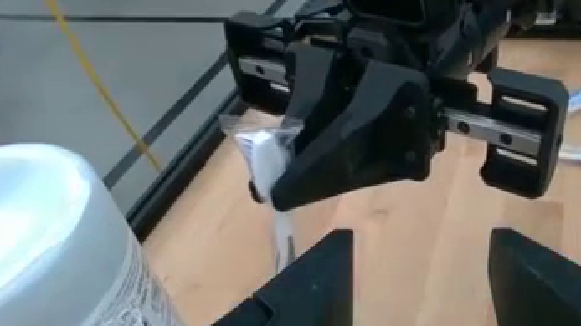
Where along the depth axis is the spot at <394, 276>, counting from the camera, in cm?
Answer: 40.7 centimeters
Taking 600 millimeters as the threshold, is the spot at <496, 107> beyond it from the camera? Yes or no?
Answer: no
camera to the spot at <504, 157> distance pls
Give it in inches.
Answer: 9.5 inches
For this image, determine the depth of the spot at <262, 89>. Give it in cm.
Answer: 30.8 centimeters
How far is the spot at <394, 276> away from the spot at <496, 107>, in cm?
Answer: 20.9 centimeters
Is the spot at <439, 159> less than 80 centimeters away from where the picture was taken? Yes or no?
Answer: yes
